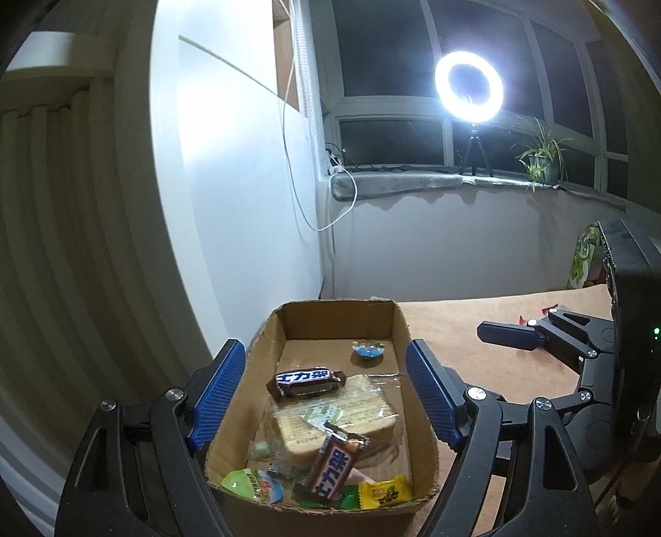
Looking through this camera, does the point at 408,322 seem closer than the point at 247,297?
No

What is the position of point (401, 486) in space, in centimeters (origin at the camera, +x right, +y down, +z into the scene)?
(6.0, 16.9, 14.4)

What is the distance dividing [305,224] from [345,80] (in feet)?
3.85

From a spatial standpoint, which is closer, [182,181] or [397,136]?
[182,181]

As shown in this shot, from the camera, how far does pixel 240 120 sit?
0.25 meters

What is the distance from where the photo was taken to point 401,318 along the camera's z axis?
0.961 ft

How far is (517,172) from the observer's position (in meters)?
1.24

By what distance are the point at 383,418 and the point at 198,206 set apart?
238 mm

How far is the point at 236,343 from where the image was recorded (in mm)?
109

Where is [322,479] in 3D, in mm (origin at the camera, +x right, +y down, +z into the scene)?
(-2, 153, 145)

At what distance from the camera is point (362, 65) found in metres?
1.11

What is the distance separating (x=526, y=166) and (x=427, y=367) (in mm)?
894

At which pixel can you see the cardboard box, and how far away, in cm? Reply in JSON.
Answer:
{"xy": [264, 343], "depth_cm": 29.1}

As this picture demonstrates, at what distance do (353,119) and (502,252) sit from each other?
1.10m

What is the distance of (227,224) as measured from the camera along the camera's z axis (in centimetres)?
23.5

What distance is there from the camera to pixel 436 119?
1.20 meters

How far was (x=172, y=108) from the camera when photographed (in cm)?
12.8

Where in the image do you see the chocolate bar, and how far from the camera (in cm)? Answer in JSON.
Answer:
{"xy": [305, 382], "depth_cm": 21.9}

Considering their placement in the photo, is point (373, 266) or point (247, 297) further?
point (373, 266)
